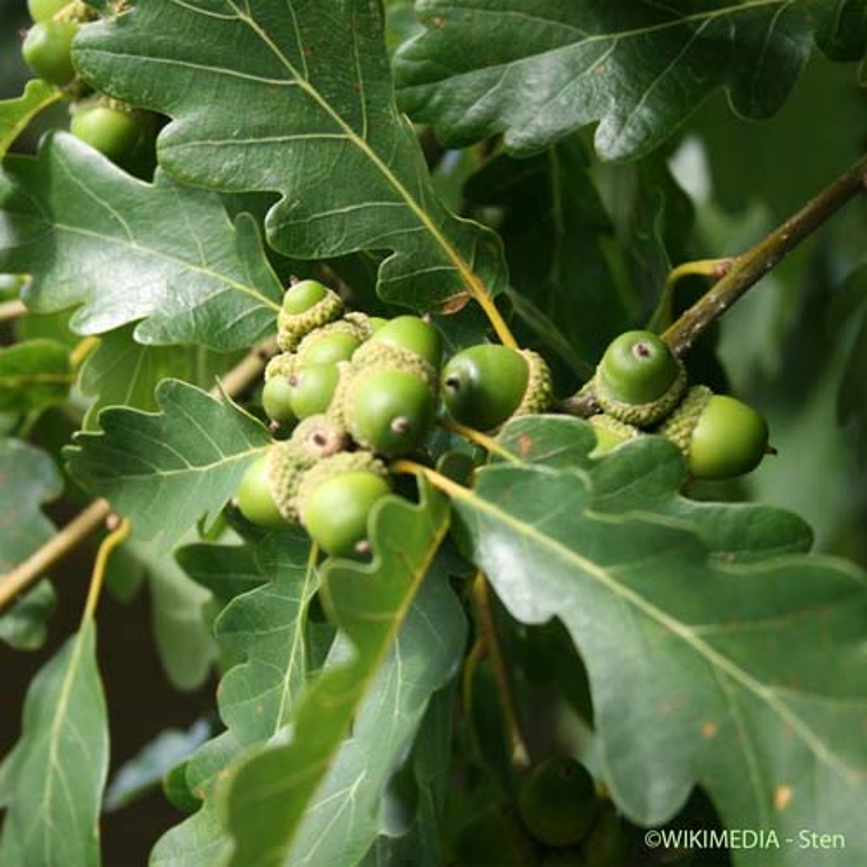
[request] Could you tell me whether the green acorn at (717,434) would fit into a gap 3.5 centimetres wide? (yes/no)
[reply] Yes
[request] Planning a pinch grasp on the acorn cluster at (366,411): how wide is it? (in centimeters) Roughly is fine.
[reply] 4
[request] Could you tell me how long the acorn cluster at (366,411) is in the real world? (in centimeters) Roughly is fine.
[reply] 6
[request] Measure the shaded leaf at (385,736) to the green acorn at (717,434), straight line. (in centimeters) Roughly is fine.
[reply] 9
